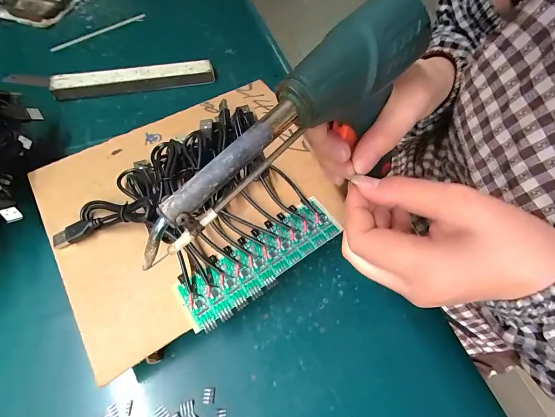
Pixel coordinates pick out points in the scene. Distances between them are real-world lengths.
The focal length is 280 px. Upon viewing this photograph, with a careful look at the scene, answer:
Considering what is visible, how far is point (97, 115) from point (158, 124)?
114mm

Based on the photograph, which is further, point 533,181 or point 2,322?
point 2,322

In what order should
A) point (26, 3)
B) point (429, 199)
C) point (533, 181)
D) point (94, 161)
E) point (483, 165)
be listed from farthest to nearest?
point (26, 3)
point (94, 161)
point (483, 165)
point (533, 181)
point (429, 199)

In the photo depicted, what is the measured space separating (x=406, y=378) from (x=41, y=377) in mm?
292

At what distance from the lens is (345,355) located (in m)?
0.232

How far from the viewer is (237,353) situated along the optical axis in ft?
0.750

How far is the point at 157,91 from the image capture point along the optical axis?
383 millimetres

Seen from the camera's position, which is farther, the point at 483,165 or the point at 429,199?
the point at 483,165

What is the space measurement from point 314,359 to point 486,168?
206 mm

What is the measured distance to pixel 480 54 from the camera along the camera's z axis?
229mm

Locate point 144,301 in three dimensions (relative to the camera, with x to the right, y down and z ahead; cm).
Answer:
(-10.0, 7.0, 21.2)

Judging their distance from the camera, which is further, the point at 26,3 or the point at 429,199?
the point at 26,3

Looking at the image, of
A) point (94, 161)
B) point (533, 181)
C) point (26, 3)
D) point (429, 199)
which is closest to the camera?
point (429, 199)

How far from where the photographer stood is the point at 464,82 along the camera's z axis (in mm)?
249

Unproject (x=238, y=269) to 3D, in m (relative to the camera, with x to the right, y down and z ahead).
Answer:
(-0.031, 0.049, 0.225)

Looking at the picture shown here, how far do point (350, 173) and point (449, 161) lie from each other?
0.161m

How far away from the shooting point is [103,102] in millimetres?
370

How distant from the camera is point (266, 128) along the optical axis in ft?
0.456

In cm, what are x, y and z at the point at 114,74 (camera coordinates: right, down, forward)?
(-21.0, -17.3, 36.4)

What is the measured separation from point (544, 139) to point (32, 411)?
1.348 feet

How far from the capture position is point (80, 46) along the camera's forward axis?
42.8 cm

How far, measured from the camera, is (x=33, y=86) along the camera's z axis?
381mm

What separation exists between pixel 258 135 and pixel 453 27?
0.311 meters
